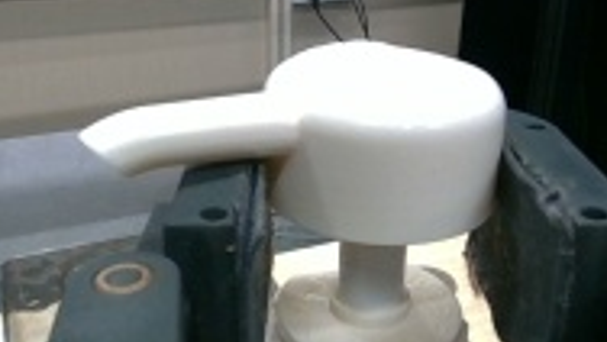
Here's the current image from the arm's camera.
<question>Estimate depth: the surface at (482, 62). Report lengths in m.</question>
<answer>1.505</answer>
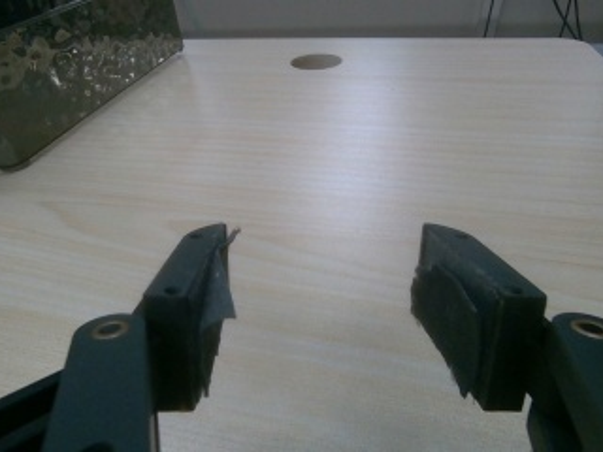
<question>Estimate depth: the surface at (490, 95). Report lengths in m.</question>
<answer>0.309</answer>
